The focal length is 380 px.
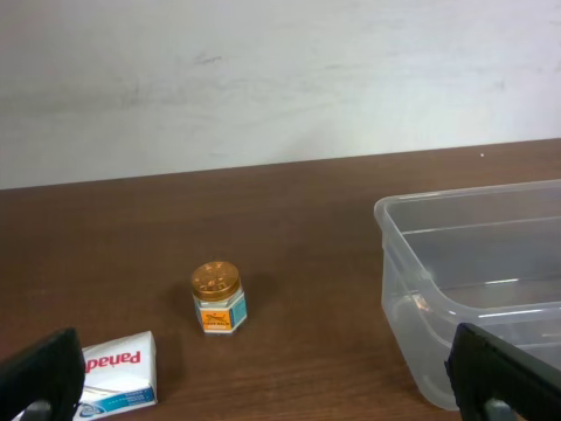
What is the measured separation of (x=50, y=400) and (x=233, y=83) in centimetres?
53.3

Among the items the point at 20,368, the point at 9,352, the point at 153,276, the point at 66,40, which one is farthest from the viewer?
the point at 66,40

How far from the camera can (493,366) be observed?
7.8 cm

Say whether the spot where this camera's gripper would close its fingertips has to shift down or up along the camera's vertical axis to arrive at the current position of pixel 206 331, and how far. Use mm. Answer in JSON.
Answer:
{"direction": "down", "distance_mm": 66}

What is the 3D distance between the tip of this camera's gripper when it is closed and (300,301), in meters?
0.255

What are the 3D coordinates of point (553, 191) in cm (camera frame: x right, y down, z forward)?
(21.3, -1.5, 30.0)

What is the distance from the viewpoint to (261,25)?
0.529 meters

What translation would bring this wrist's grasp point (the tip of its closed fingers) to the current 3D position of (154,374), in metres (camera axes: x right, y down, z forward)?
(-0.086, 0.083, 0.172)

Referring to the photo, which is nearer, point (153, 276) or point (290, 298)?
point (290, 298)

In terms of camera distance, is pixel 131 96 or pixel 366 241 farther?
pixel 131 96

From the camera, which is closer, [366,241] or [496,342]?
[496,342]

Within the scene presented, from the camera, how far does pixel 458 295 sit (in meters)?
0.336

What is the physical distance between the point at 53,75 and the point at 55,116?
0.196ft

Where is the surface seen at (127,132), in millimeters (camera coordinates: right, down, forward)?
(-236, -120, 580)

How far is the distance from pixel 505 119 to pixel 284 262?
1.568 feet

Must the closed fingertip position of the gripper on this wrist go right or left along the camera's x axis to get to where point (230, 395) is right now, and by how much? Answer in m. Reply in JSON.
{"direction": "left", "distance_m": 0.032}

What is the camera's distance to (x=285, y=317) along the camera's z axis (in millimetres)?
328

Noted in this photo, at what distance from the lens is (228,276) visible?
11.79 inches

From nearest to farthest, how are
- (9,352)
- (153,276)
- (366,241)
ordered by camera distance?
(9,352) < (153,276) < (366,241)

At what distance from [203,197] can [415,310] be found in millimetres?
365

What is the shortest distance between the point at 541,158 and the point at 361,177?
0.279 meters

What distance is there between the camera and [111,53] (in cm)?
52.7

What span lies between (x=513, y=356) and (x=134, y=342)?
25.8cm

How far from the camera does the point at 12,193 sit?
587 millimetres

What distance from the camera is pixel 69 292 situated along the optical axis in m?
0.372

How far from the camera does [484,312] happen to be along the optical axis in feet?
0.622

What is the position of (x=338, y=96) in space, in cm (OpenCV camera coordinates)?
(8.8, -17.5, 58.6)
